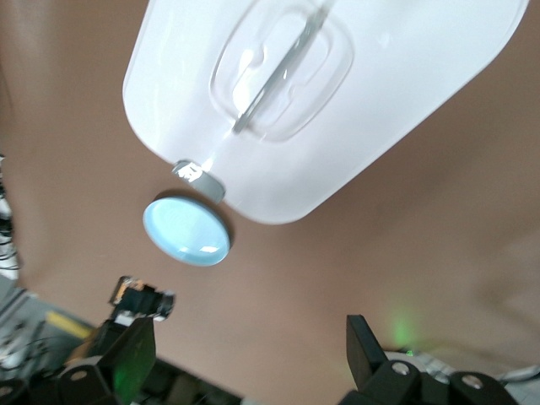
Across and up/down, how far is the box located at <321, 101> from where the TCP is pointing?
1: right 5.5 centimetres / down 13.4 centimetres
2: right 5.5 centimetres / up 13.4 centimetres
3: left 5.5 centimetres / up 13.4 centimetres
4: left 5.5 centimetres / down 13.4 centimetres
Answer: 2
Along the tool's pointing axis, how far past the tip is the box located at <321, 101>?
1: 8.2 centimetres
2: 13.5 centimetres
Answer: 2
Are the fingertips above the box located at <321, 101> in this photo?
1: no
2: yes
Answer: 1
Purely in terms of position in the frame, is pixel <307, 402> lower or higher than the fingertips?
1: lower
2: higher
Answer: 1
